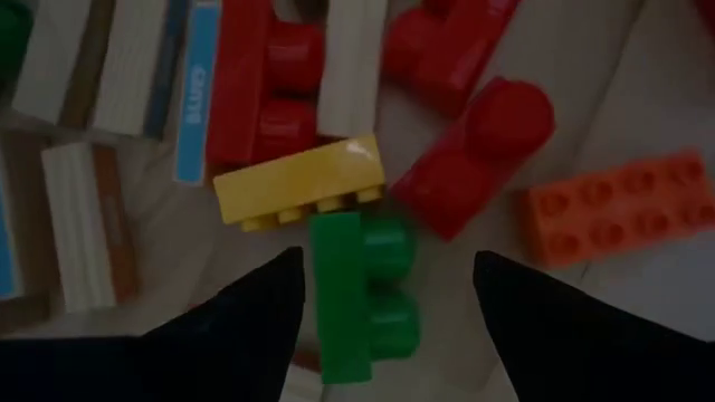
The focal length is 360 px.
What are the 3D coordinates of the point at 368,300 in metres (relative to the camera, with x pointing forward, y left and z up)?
(0.136, -0.003, -0.037)

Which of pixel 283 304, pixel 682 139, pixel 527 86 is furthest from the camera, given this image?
pixel 682 139

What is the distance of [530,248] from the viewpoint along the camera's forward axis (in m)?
0.153

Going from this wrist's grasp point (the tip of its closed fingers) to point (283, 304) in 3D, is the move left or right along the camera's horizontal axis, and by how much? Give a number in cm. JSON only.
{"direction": "left", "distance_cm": 2.8}

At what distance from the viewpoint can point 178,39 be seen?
163 mm

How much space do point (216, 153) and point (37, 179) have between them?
0.095 metres

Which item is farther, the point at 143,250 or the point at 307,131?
the point at 143,250

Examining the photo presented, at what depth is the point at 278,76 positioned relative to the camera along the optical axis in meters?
0.140

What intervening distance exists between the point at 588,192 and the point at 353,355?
107mm

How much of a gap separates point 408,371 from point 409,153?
9.9cm

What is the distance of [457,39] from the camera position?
0.131 metres

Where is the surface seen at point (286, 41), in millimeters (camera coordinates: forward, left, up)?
(136, 28, 60)

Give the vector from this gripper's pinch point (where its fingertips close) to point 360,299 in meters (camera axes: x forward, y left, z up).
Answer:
(0.022, 0.011, -0.017)

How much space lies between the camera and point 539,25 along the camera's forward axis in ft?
0.517

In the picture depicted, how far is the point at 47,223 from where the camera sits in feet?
0.534

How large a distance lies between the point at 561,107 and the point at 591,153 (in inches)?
0.93

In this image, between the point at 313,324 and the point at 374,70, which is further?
the point at 313,324

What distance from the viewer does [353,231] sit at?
13.1 centimetres

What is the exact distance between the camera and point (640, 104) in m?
0.154

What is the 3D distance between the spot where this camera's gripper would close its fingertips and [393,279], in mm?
40

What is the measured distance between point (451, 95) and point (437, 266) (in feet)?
0.242

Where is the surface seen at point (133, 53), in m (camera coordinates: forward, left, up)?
(0.155, 0.098, 0.064)

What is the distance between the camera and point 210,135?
13.8 cm

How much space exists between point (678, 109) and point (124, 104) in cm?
23.8

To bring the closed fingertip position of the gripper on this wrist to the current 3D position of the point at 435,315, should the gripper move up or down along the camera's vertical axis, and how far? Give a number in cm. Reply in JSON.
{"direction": "down", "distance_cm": 3.3}

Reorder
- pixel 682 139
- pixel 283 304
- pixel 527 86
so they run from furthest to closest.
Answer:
pixel 682 139 > pixel 527 86 > pixel 283 304

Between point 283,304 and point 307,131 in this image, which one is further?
point 307,131
